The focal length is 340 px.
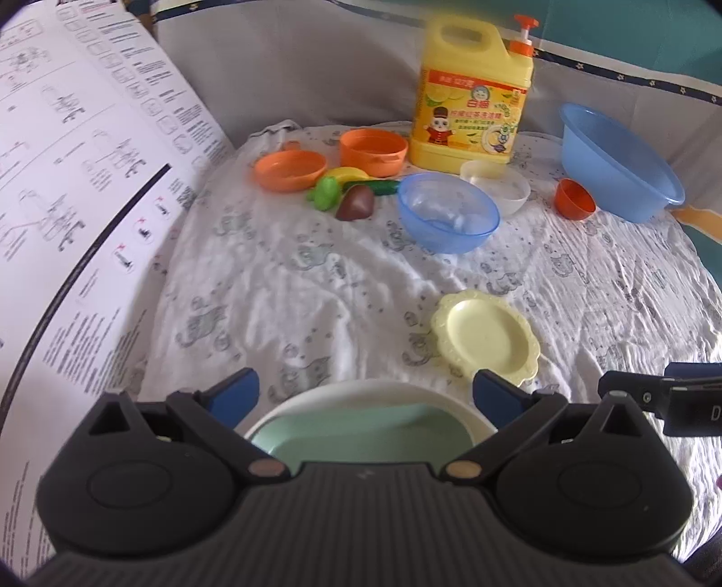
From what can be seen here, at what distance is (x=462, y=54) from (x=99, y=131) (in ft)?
1.52

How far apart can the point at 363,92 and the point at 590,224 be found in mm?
429

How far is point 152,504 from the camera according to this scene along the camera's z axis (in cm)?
4.2

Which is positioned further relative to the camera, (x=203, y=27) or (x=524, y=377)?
(x=203, y=27)

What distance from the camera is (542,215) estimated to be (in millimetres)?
394

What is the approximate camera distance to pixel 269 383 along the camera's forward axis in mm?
230

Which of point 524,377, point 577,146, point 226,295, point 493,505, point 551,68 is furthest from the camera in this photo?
point 551,68

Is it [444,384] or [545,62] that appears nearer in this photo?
[444,384]

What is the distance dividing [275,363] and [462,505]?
0.687ft

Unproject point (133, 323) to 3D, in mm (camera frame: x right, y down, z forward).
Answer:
(-231, 33, 278)

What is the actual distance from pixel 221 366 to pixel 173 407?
0.17m

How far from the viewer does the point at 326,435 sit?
0.20 meters

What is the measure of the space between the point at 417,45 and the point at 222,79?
35.4 centimetres

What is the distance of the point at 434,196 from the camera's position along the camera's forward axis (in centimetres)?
37.4

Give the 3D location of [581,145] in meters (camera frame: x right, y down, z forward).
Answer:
(0.334, -0.222, 0.401)

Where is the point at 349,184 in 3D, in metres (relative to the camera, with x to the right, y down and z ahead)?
(-0.016, -0.123, 0.382)

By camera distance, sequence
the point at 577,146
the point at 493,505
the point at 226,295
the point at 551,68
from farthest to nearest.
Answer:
the point at 551,68, the point at 577,146, the point at 226,295, the point at 493,505

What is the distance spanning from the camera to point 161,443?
60 millimetres

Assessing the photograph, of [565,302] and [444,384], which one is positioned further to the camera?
[565,302]

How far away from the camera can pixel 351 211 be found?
351 millimetres

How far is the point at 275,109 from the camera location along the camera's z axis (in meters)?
0.54

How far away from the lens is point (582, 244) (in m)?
0.37

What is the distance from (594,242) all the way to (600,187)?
0.381ft
